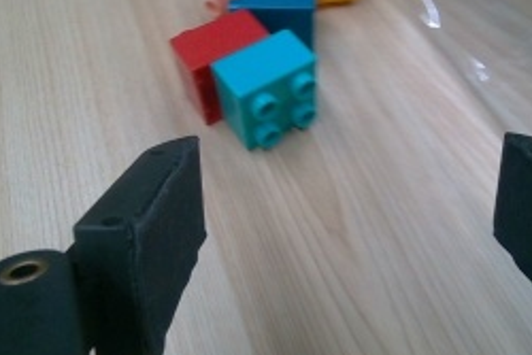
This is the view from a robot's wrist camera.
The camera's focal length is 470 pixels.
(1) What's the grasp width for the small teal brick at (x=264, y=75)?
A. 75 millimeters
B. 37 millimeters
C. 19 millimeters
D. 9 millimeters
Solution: B. 37 millimeters
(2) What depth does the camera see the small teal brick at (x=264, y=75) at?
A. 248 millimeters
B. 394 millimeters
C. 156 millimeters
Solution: C. 156 millimeters
